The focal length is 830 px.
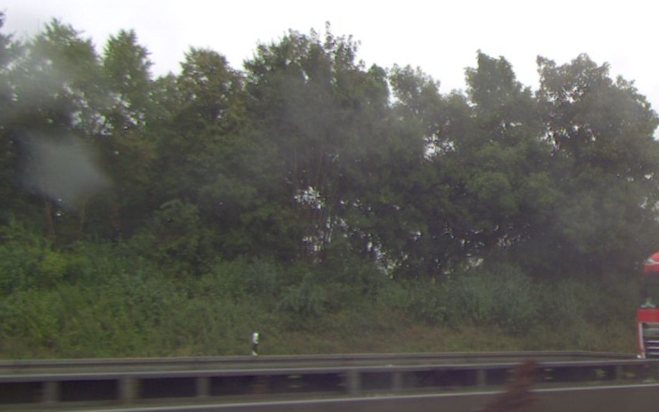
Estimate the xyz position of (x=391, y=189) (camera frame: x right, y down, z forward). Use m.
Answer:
(2.41, -0.58, 31.76)

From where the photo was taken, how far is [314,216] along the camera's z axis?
32345mm

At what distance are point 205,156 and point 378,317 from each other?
7913 mm

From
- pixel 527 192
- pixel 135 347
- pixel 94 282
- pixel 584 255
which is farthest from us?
pixel 584 255

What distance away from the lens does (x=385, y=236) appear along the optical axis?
105ft

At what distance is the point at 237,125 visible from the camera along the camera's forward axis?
31.3m

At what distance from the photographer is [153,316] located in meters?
26.4

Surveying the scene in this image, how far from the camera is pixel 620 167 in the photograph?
39.1 metres

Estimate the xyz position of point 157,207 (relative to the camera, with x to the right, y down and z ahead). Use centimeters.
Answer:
(-576, 13, 3024)

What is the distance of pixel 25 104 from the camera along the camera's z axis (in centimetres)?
2933

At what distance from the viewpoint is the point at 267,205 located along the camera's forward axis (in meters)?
29.8

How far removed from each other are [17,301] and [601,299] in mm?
21500

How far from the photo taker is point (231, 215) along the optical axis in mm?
32752

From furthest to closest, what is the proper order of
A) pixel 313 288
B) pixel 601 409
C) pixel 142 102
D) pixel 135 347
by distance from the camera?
pixel 142 102, pixel 313 288, pixel 135 347, pixel 601 409

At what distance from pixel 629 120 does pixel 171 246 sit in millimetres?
19527

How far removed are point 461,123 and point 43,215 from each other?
16.0 metres

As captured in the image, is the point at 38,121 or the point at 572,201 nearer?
the point at 38,121

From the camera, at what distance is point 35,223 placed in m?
29.0

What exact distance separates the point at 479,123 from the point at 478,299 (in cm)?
884

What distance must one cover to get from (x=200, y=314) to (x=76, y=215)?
6.46 meters

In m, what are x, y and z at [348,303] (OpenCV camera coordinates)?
(0.71, 3.29, 29.58)

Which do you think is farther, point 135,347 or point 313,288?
point 313,288

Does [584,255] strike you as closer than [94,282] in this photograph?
No
